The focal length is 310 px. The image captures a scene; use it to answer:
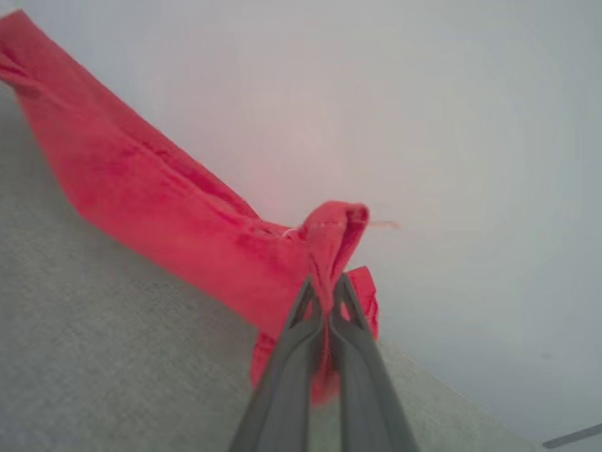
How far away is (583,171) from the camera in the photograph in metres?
0.225

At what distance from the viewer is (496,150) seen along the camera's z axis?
0.248 m

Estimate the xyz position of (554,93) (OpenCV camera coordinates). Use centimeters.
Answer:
(18.4, -9.7, 21.6)

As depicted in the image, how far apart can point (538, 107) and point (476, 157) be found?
0.178 ft

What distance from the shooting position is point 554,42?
8.05 inches

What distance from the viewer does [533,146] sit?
9.27 inches

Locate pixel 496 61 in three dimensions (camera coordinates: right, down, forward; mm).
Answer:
(144, -121, 225)

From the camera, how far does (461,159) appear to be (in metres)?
0.264

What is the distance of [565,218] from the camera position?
0.245 meters

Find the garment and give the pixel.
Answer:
(159, 189)

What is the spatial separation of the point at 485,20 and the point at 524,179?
12.5cm

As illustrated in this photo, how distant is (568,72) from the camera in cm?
20.7

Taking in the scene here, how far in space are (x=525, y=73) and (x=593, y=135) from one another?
6.8 cm

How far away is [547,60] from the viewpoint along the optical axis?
21.1 centimetres
